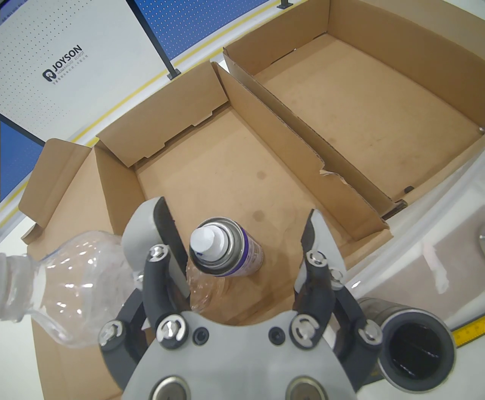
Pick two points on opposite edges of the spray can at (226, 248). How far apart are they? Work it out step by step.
True size ≈ 4.1 cm
Endpoints: (203, 272), (245, 230)
Size in pixels = √((245 - 203)² + (272 - 230)²) = 59 px
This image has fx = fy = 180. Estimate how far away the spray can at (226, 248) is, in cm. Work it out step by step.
Distance = focal length × true size / size in pixels = 180 × 4.1 / 59 = 12.5 cm
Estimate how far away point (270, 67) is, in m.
0.32
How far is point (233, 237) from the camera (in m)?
0.12
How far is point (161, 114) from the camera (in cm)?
27.4
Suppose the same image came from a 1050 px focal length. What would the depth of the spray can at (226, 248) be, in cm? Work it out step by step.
Distance = focal length × true size / size in pixels = 1050 × 4.1 / 59 = 73.0 cm
